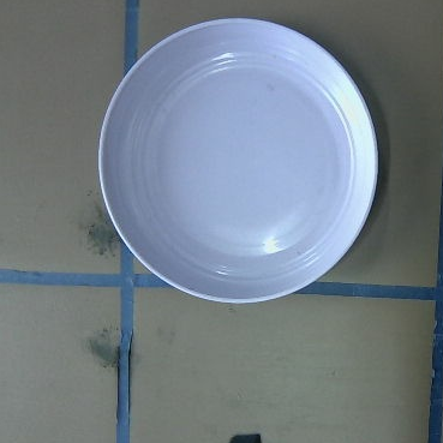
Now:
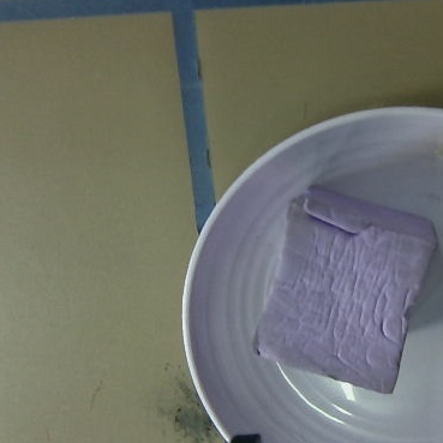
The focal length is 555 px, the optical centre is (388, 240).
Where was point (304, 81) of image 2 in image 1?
[198, 12]
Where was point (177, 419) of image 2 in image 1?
[90, 232]
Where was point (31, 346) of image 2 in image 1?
[3, 172]
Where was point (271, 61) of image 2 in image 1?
out of view
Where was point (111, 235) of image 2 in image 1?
[67, 100]
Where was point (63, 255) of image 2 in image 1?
[35, 110]
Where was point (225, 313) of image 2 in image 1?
[129, 149]
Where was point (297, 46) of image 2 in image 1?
out of view
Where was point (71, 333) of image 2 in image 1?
[30, 164]
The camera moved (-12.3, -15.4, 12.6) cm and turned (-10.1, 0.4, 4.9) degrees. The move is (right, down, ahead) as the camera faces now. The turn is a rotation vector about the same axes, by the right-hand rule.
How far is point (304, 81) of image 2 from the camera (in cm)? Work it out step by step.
Same point in image 1: (198, 12)
Lens distortion: small
Without the rotation = (198, 12) rotated by (10.1, -0.4, -4.9) degrees = (151, -94)
Parallax in y = -94 - 81 = -175 px
Pixels from centre = -94 - 240 = -334 px
Depth = (focal length · move down - pixels from centre · move ahead) / parallax = (555 · (-15.4) - (-334) · 12.6) / (-175) = (-8547 - (-4208.4)) / (-175) = -4338.6 / (-175) = 24.8 cm
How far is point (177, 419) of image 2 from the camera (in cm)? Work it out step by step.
Same point in image 1: (90, 232)
Lens distortion: small
Without the rotation = (90, 232) rotated by (10.1, -0.4, -4.9) degrees = (77, 159)
Parallax in y = 159 - 419 = -260 px
Pixels from centre = 159 - 240 = -81 px
Depth = (focal length · move down - pixels from centre · move ahead) / parallax = (555 · (-15.4) - (-81) · 12.6) / (-260) = (-8547 - (-1020.6)) / (-260) = -7526.4 / (-260) = 28.9 cm
